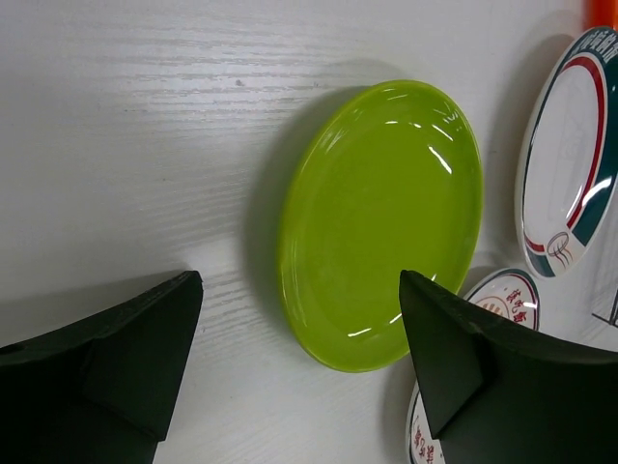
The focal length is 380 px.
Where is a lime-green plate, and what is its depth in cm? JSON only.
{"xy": [381, 221], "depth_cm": 20.1}
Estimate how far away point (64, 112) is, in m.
0.112
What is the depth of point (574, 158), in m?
0.331
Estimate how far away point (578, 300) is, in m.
0.455
